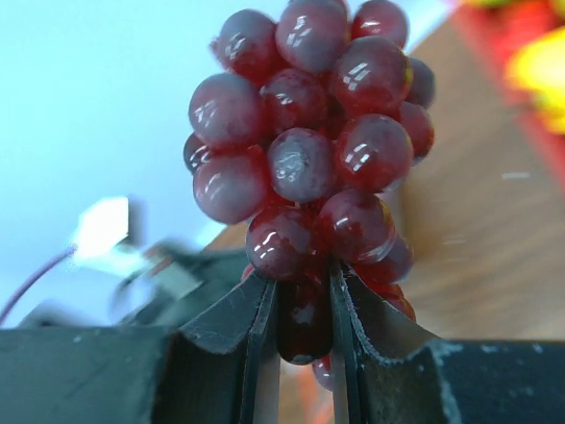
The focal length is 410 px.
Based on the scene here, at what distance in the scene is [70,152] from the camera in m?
0.565

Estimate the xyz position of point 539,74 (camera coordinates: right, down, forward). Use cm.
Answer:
(19.3, -10.4, 29.3)

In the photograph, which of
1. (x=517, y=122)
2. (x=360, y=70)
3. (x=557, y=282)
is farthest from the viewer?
(x=517, y=122)

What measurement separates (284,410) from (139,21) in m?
0.565

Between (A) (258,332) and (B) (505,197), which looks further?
(B) (505,197)

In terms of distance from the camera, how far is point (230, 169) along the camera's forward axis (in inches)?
4.50

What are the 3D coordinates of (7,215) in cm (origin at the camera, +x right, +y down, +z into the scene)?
(-41.7, 0.5, 64.6)

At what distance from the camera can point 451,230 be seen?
1.481 ft

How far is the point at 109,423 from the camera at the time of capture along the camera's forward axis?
30 mm

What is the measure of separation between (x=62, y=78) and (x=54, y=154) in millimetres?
135

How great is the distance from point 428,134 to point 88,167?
57.2cm

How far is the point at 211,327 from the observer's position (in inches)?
3.20

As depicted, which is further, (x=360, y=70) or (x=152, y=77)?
(x=152, y=77)

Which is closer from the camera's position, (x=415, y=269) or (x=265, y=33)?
(x=265, y=33)

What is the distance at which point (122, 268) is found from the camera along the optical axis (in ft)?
1.111

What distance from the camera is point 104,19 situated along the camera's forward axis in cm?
41.7

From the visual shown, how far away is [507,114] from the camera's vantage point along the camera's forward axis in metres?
0.417

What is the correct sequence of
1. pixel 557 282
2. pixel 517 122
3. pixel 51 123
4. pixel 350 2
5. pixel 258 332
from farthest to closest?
pixel 51 123 → pixel 350 2 → pixel 517 122 → pixel 557 282 → pixel 258 332

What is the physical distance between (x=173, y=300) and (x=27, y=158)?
368mm

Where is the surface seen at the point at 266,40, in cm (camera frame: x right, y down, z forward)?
(-0.5, -5.1, 12.3)

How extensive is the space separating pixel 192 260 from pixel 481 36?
1.081 ft

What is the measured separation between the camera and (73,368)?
0.109ft

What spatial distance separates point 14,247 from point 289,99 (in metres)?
0.770
